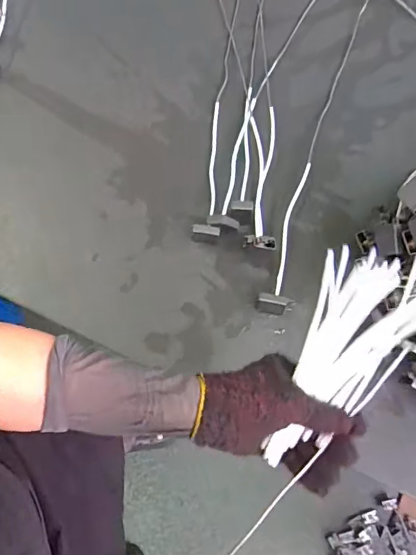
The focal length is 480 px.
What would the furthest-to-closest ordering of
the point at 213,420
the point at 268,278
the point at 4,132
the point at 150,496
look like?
the point at 150,496
the point at 4,132
the point at 268,278
the point at 213,420

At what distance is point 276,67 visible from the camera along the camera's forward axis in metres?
0.67

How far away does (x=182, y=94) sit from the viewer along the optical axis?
25.60 inches

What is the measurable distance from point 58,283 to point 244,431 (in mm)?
309

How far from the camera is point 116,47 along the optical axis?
65.9cm

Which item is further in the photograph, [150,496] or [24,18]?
[150,496]

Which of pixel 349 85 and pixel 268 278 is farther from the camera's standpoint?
pixel 349 85

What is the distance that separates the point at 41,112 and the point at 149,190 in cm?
19.3

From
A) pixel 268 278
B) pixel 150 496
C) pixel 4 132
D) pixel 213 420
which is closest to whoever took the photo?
pixel 213 420

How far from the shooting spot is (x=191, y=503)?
1214 millimetres

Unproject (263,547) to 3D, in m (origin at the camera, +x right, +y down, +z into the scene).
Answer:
(0.140, 0.684, 1.193)

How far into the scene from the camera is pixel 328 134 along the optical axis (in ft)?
2.10

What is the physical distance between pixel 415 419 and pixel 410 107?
1.326 feet

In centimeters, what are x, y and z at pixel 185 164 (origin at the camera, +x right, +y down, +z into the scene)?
(-2.9, -14.5, 61.7)

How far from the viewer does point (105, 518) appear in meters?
0.64

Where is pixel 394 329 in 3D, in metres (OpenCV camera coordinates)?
(0.155, 0.043, 0.399)

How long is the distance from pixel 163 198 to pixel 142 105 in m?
0.15

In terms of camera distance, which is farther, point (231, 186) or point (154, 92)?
point (154, 92)

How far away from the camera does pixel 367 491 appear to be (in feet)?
3.86

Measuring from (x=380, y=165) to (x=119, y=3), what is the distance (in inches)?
16.36

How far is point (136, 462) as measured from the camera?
1.23 meters

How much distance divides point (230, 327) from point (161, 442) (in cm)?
76.0

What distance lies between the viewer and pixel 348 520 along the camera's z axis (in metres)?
1.18
